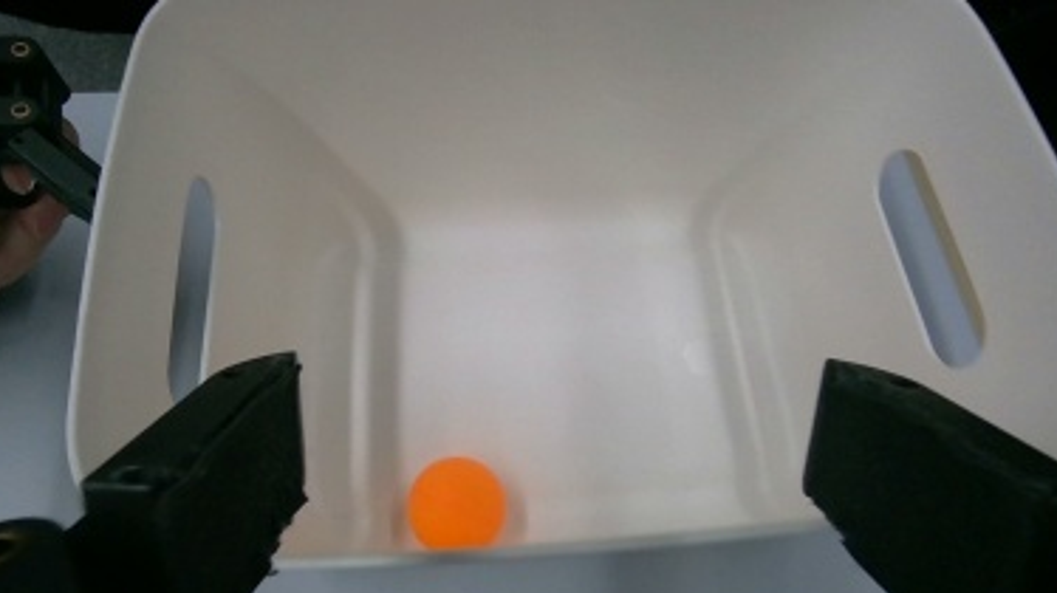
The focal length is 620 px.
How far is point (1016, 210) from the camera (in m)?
0.18
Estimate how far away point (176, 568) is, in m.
0.06
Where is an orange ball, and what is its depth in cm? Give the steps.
Location: (456, 506)
Opposite edges: (408, 504), (507, 504)
Size in the image = 507 − 408 = 99 px
Physical size ≈ 4.0 cm
Depth = focal length × physical size / size in the image = 620 × 4.0 / 99 = 25.1 cm
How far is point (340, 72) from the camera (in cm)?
23.7
